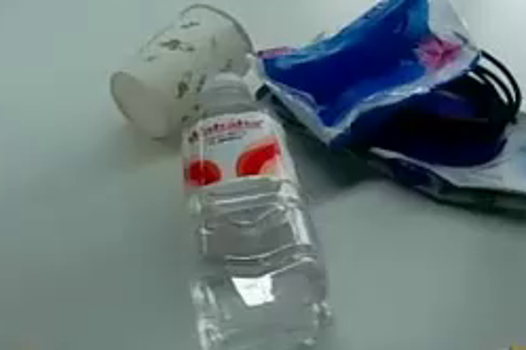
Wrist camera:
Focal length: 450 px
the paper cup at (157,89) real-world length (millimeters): 99
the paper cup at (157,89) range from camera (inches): 10.3
